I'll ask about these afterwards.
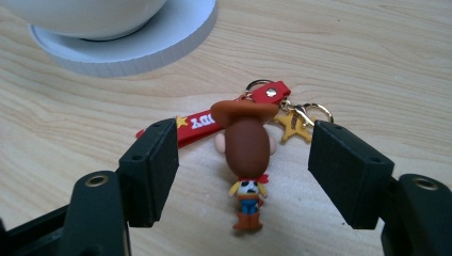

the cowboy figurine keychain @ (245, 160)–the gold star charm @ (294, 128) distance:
4.9 centimetres
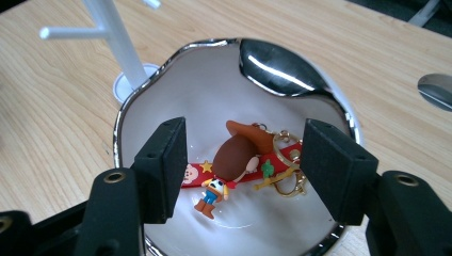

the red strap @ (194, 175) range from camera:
17.0 centimetres
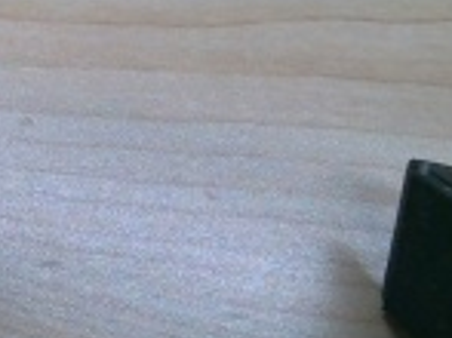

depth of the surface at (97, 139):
11.2 centimetres
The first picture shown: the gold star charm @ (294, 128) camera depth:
15.2 centimetres
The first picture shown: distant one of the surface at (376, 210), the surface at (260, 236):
The surface at (260, 236)
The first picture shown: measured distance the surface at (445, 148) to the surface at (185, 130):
16.9 centimetres
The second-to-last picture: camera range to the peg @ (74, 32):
15.4 centimetres
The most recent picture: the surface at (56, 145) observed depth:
11.0 centimetres
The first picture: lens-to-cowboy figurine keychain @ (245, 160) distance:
12.1 centimetres
